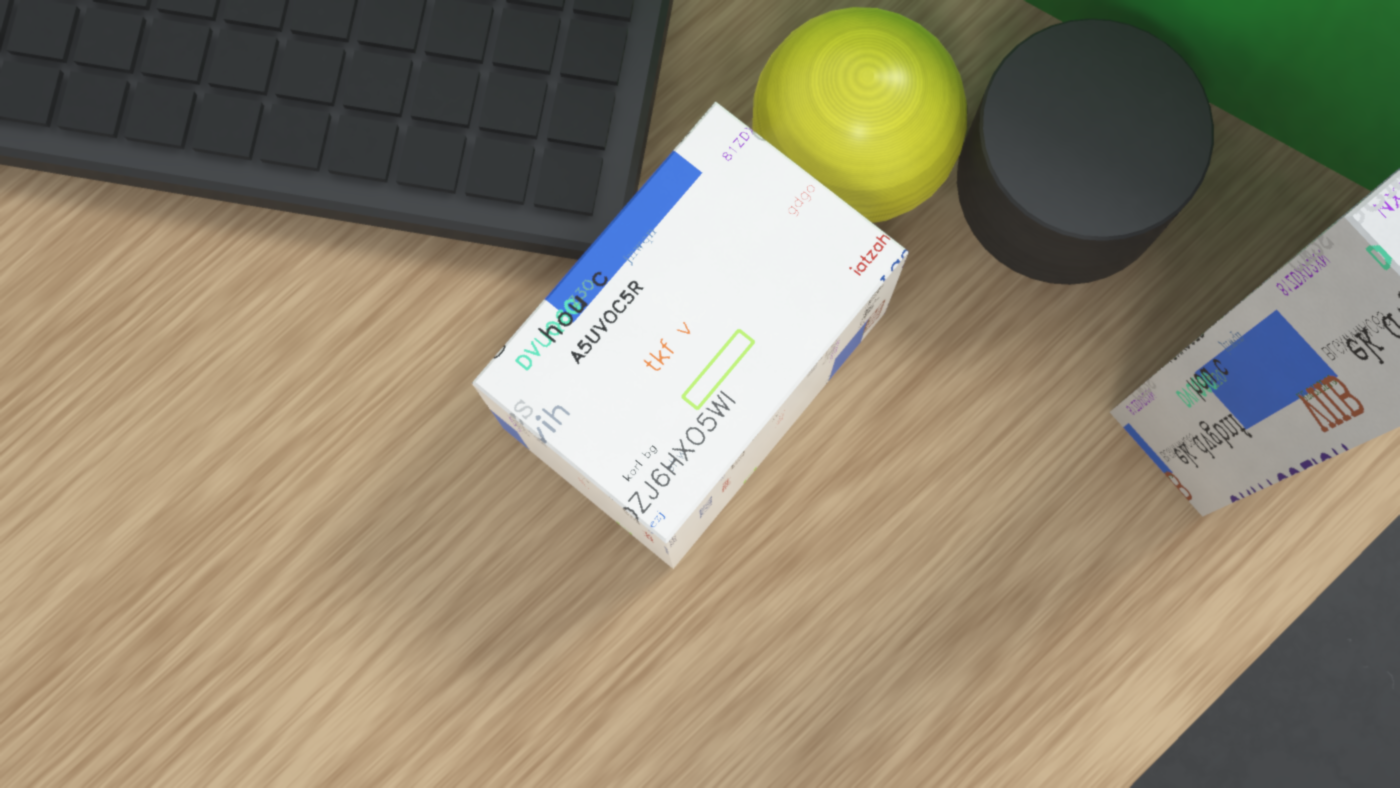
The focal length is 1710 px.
Input: How much distance lies between the box located at (693, 333) and the cylinder located at (1083, 150), point to point?
Options: 5 cm | 25 cm | 54 cm | 11 cm
Output: 11 cm
Input: how far point (1358, 417) from the ball located at (865, 108)
Options: 15 cm | 31 cm | 67 cm
Output: 15 cm
Input: Could you tell me how far apart point (793, 24) and point (642, 491) really are?
Options: 31 cm | 16 cm | 61 cm
Output: 16 cm
Input: How far is the box located at (693, 333) from where the picture was taken?
Options: 60 cm | 41 cm
Output: 41 cm
